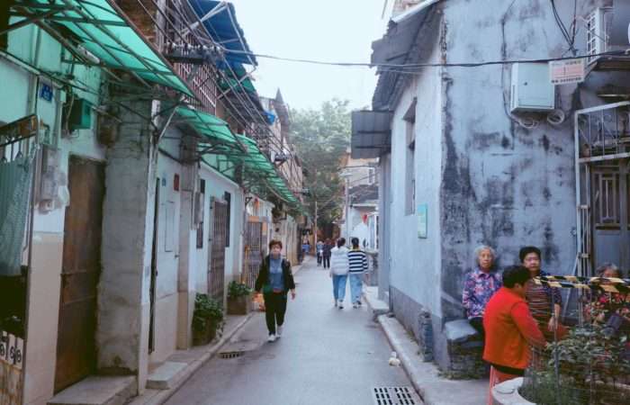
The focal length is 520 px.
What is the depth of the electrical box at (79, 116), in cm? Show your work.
Edges: (79, 98), (79, 129)
True size ~ 32.5 cm
Size in pixels = 129 - 98 = 31 px
Depth = focal length * true size / size in pixels = 520 * 32.5 / 31 = 545.2 cm
